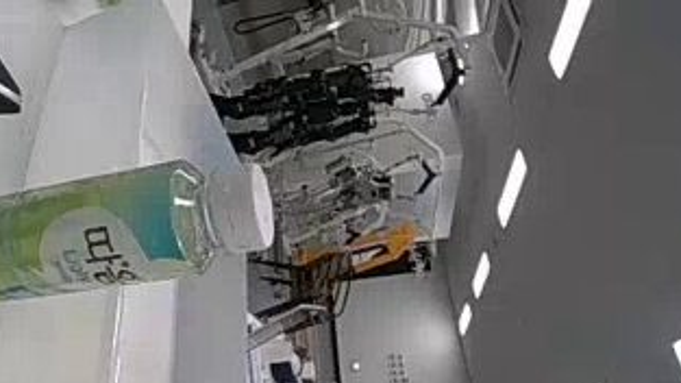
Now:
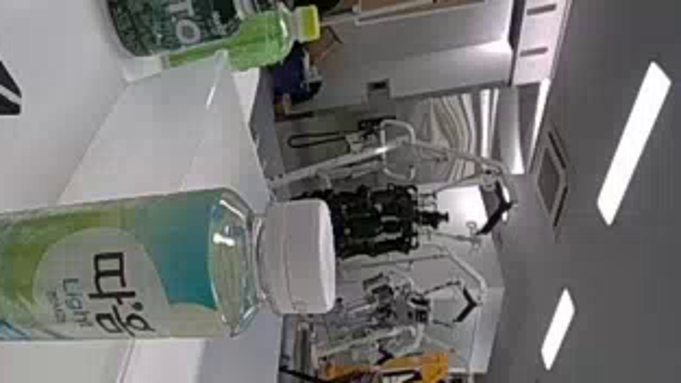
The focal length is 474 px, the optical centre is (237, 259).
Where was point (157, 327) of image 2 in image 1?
[142, 276]
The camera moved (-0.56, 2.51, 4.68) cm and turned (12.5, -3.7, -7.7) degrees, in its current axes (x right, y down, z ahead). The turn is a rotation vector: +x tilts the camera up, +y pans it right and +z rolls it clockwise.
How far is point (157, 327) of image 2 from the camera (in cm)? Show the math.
Same point in image 1: (142, 276)
Lens distortion: small
With the camera's turn undone = (142, 276) rotated by (-12.5, 3.7, 7.7) degrees = (163, 370)
Shift in y = 370 - 327 = 43 px
Pixels from centre = 370 - 259 = 111 px
Depth = (focal length * move down - pixels from centre * move ahead) / shift = (474 * 2.51 - 111 * 4.68) / 43 = (1189.74 - 519.48) / 43 = 670.26 / 43 = 15.6 cm
